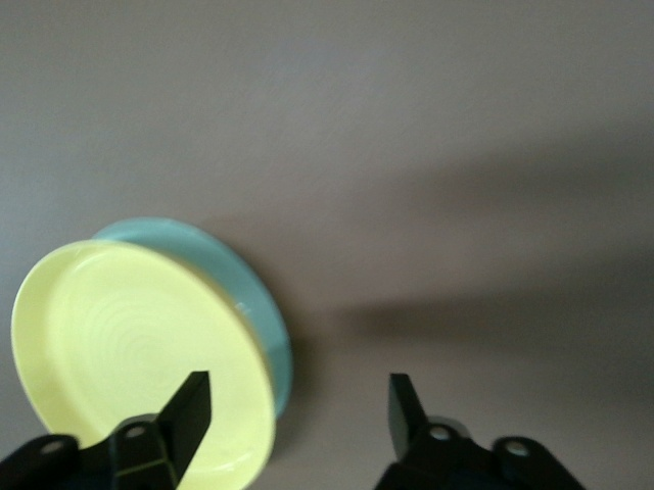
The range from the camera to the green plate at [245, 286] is 239mm.
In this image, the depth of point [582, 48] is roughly 167mm.
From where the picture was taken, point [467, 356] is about 218mm away.
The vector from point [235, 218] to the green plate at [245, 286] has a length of 41mm.
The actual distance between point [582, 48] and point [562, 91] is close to 18mm.
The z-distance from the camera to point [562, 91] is 173mm.
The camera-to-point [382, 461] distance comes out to 251mm.
